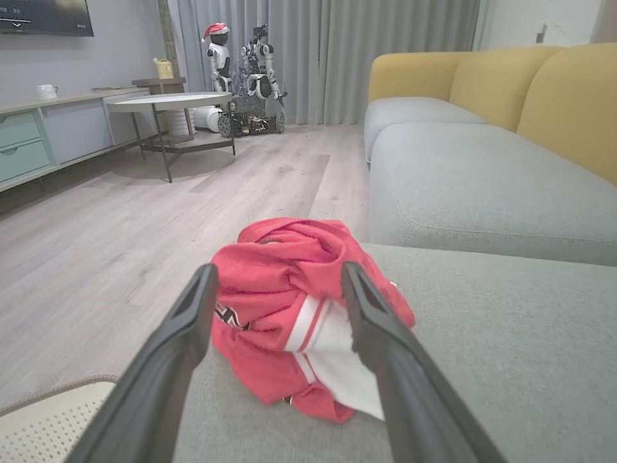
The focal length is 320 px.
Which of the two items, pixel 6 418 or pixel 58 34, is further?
pixel 58 34

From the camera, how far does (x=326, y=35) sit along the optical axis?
3.37 m

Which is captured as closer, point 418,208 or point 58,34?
point 418,208

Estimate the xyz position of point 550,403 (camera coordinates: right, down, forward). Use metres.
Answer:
(0.190, 0.135, 0.250)

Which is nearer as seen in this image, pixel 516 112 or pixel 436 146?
pixel 436 146

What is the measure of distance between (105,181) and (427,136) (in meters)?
1.93

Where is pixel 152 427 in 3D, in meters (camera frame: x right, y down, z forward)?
(-0.029, 0.037, 0.054)

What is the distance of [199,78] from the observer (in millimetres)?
3685

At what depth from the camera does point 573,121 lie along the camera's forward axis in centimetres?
109.5

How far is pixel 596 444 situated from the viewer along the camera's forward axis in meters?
0.22

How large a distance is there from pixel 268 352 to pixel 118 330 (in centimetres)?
75.0

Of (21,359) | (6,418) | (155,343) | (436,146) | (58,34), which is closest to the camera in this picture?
(155,343)

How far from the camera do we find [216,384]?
27.4 centimetres

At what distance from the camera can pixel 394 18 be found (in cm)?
323.7

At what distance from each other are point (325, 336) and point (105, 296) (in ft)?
3.19

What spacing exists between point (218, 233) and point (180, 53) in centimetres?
304.1

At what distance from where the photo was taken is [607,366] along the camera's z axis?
10.98 inches

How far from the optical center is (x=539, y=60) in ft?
4.66

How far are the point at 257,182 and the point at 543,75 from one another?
1.42 metres

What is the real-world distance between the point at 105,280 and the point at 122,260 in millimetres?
128

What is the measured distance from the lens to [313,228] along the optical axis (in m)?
0.27

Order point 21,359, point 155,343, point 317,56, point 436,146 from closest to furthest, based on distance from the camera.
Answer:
point 155,343
point 21,359
point 436,146
point 317,56

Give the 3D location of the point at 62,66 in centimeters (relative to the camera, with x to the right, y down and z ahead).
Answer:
(-170.2, -115.2, 200.6)
